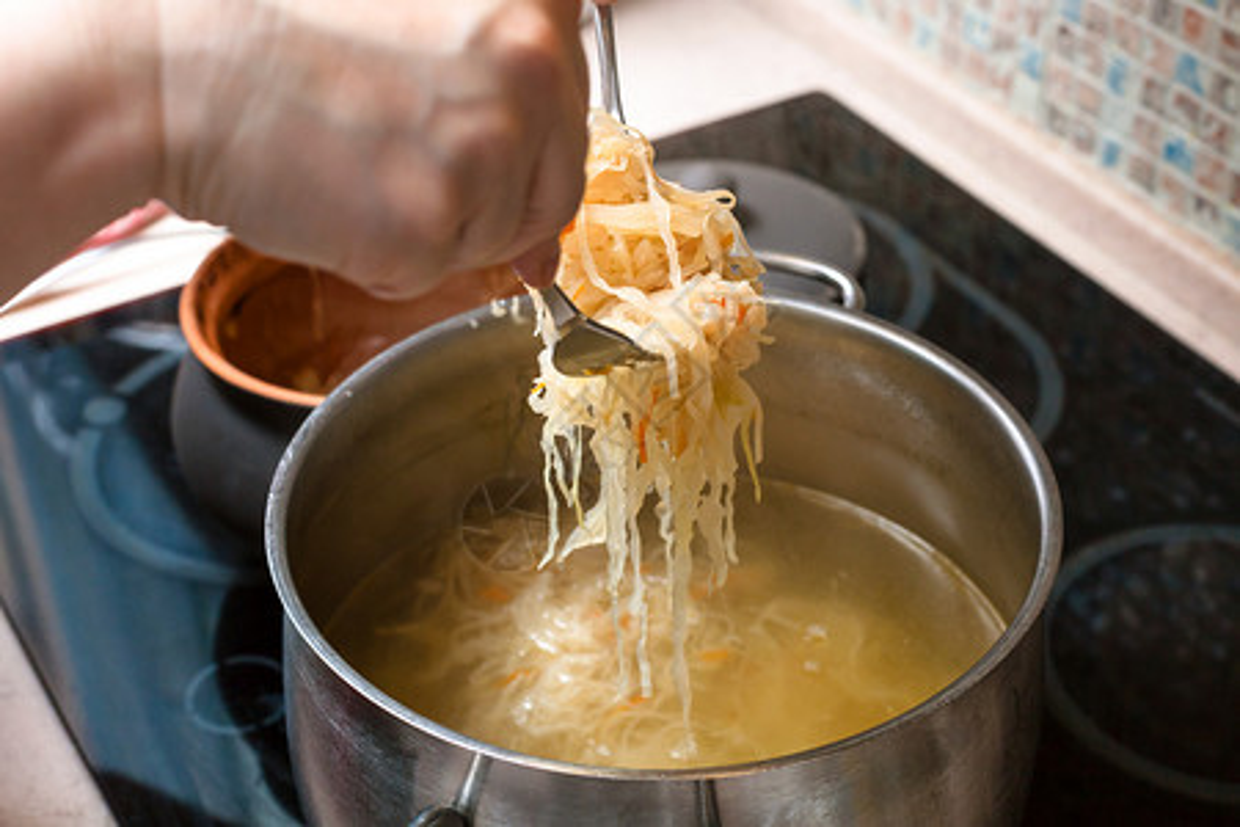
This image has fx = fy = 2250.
Query: How far back from the lens is the shredded cabbage @ <651, 403>? Give it in mm. Return JSON.
Result: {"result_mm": 642}
Query: Could you estimate how far the pot rim @ <723, 770> is from the camera? Give it in mm. Return JSON.
Result: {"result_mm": 543}
Query: Please report the distance between the lens and the brown glazed bowl @ <279, 362>. Give it in mm. Return JSON.
Result: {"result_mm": 802}
Query: the depth at pixel <392, 199>? Give it in mm. Return JSON.
Result: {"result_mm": 512}
